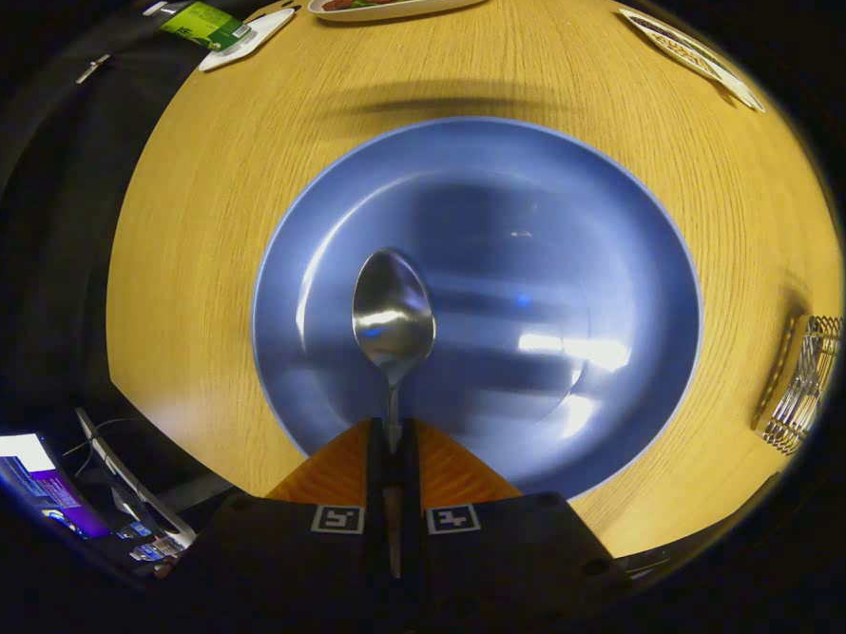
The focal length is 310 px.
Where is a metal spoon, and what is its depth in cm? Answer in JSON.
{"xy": [391, 304], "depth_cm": 14.4}
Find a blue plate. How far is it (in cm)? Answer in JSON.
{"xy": [534, 233], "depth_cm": 12.6}
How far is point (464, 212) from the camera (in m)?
0.14
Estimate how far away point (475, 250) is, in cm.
13.6
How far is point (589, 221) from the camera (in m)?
0.11
